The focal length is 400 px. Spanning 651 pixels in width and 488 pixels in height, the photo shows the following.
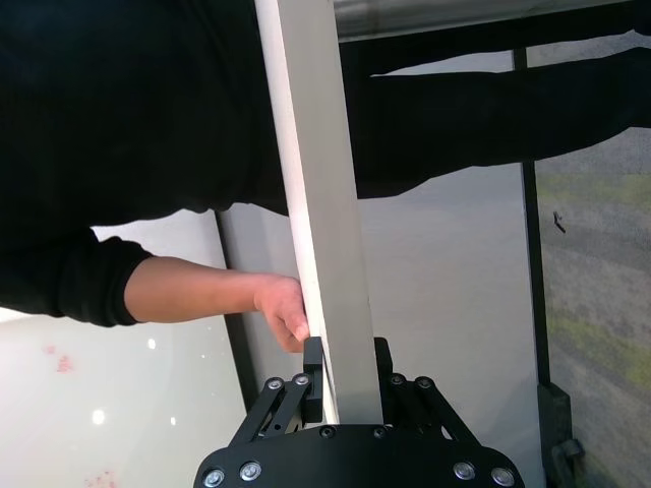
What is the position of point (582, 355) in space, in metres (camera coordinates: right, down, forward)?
(0.788, 0.323, 1.192)

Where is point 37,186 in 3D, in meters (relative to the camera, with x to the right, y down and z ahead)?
(-0.331, -0.072, 0.461)

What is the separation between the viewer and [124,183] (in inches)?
20.00

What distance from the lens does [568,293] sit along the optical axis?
120.7cm

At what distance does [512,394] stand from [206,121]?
141.5cm

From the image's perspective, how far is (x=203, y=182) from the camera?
554 mm

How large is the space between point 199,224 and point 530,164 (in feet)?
3.427

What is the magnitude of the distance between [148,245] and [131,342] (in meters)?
0.321

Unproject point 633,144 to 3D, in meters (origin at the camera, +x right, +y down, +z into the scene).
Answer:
(0.707, -0.234, 0.894)

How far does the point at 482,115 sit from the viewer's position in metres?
0.609

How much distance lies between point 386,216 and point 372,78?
0.683 m

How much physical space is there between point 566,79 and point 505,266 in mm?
814

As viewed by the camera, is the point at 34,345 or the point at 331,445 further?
the point at 34,345

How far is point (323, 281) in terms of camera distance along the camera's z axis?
117 millimetres

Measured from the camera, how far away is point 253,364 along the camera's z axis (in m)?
1.293

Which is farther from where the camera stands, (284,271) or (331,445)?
(284,271)

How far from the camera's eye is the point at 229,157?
0.539 metres

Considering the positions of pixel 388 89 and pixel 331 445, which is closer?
pixel 331 445

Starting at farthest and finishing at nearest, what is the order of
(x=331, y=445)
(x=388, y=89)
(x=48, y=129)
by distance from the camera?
(x=388, y=89) > (x=48, y=129) > (x=331, y=445)

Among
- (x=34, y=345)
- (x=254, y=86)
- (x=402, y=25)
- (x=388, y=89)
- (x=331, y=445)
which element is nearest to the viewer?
(x=331, y=445)

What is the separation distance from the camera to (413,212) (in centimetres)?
126.2

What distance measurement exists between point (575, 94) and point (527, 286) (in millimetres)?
879

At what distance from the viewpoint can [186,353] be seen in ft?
4.166
